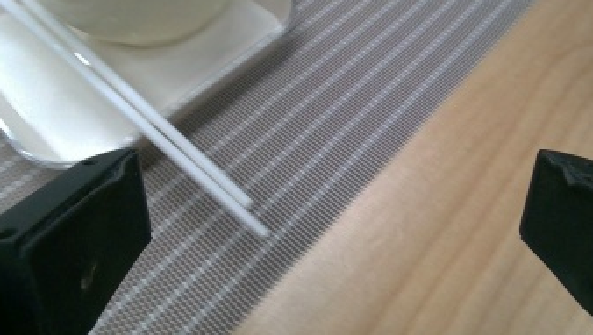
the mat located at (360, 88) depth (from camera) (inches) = 7.6
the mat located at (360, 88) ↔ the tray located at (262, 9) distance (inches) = 3.0
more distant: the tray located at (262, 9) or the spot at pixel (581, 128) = tray located at (262, 9)
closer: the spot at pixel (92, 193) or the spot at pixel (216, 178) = spot at pixel (92, 193)
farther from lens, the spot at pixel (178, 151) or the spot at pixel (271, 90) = spot at pixel (271, 90)
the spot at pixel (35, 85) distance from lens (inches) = 7.7
